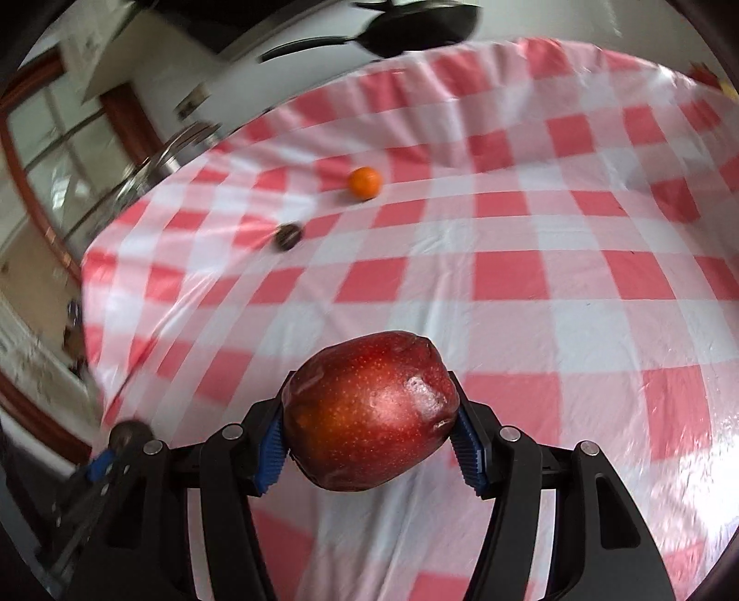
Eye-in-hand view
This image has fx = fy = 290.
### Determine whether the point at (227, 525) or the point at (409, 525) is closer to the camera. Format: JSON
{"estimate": "point at (227, 525)"}

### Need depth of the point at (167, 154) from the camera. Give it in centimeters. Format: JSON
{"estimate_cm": 68.9}

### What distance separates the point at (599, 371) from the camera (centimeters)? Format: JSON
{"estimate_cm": 11.8}

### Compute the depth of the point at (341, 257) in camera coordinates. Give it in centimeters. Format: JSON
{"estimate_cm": 28.4}

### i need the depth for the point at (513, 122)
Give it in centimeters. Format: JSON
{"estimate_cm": 26.1}

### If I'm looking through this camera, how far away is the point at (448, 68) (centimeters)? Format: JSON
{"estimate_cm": 23.2}

